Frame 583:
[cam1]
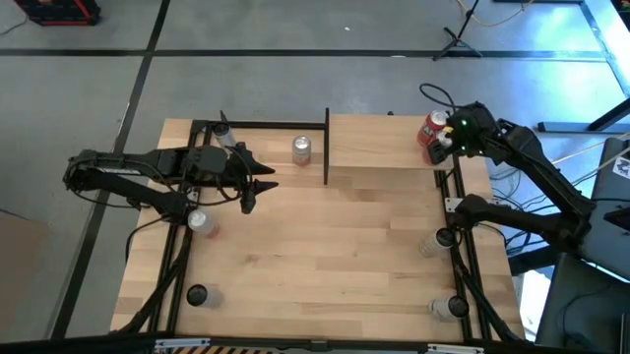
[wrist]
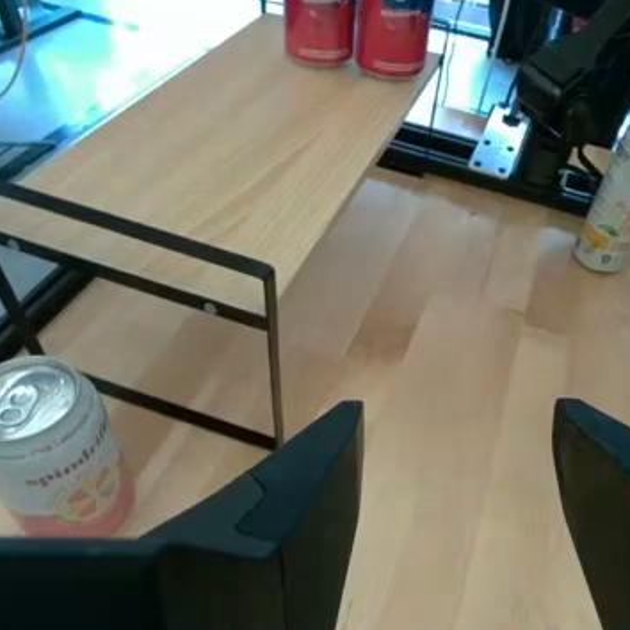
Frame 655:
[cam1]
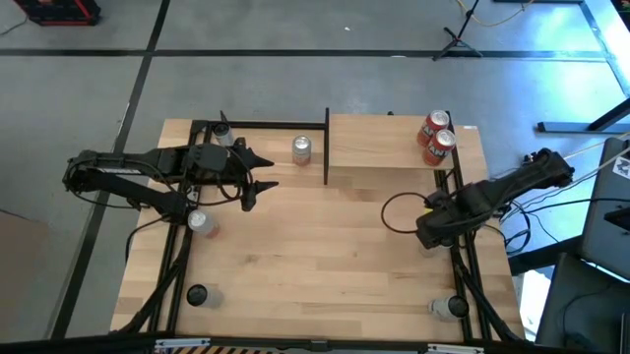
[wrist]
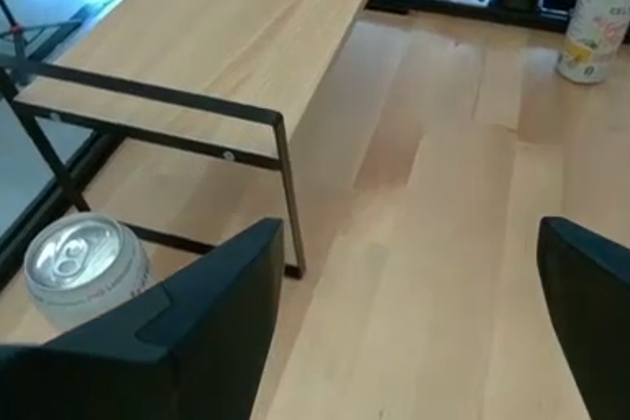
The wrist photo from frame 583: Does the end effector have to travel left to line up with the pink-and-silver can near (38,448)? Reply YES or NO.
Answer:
YES
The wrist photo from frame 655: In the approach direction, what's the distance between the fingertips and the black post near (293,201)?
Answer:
about 23.0 cm
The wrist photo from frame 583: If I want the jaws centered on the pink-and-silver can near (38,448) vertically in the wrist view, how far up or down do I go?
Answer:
down: 10.1 cm
